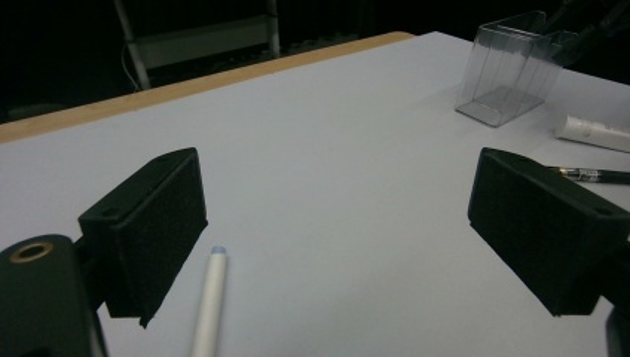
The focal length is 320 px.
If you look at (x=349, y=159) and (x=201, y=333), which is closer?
(x=201, y=333)

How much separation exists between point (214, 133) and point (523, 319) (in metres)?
0.333

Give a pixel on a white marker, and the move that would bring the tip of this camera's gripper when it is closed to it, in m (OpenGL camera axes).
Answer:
(210, 305), offset (-0.076, -0.078, -0.092)

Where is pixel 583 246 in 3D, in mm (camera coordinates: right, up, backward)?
(54, -14, -65)

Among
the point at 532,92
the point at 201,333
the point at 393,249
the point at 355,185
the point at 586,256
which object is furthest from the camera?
the point at 532,92

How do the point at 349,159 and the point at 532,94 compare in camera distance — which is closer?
the point at 349,159

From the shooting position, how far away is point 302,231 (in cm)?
25.9

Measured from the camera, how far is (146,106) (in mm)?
455

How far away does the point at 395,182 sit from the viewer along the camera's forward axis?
30.6 cm

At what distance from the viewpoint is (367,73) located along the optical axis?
0.510 meters

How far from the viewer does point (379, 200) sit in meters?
0.287

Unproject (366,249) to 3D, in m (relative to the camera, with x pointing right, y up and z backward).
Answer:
(0.039, -0.053, -0.245)

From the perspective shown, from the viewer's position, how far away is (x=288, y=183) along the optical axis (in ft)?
0.997

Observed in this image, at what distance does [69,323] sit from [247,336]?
0.168m

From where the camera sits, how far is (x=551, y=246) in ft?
0.237

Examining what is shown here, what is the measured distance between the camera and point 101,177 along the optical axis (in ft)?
1.017

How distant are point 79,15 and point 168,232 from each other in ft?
6.347

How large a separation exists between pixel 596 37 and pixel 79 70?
2.045 meters
